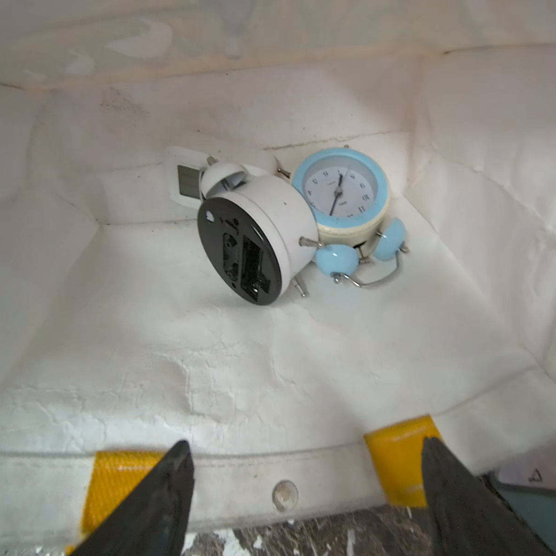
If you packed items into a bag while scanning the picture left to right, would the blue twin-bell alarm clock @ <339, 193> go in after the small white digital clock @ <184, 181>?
Yes
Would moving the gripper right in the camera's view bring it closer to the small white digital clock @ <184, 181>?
No
